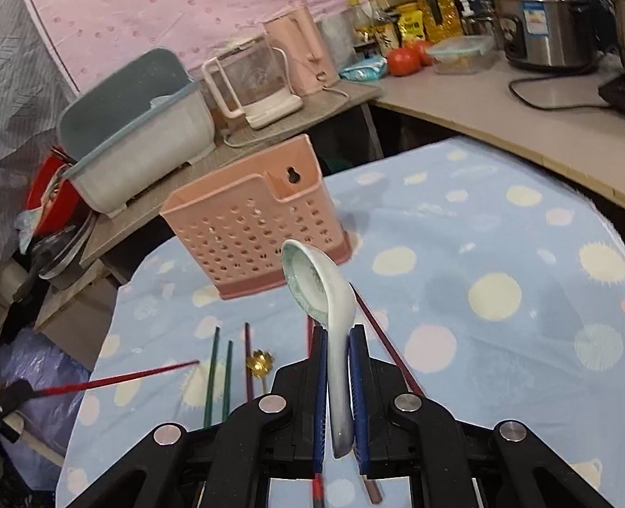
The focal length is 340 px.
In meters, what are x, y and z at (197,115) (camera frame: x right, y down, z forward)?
(-0.272, -0.319, 0.715)

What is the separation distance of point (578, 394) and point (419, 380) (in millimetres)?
136

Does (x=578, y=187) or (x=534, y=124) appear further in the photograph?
(x=534, y=124)

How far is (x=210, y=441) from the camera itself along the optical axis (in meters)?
0.071

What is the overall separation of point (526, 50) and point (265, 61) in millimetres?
731

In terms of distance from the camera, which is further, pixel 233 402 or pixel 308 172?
pixel 308 172

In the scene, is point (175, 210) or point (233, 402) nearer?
point (233, 402)

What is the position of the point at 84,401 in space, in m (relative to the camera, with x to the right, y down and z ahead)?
(-0.343, 0.216, 0.386)

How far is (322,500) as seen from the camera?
20.9cm

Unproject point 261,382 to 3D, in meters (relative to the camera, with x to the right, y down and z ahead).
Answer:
(-0.052, 0.127, 0.320)

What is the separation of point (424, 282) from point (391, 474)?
0.286 m

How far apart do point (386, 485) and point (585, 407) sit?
0.530 feet

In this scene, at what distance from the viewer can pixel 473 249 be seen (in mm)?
336

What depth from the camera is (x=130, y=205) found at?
76.3cm

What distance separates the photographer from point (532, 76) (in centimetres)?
54.8

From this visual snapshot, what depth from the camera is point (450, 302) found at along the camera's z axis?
30.2 cm

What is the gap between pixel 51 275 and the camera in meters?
0.747

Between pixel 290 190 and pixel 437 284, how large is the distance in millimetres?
204

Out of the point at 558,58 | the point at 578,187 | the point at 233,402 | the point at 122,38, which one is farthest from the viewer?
the point at 122,38

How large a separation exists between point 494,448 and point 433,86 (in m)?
0.773

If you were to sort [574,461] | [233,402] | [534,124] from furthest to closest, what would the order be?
1. [534,124]
2. [233,402]
3. [574,461]

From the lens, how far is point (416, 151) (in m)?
0.551

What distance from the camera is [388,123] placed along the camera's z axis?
2.747 feet
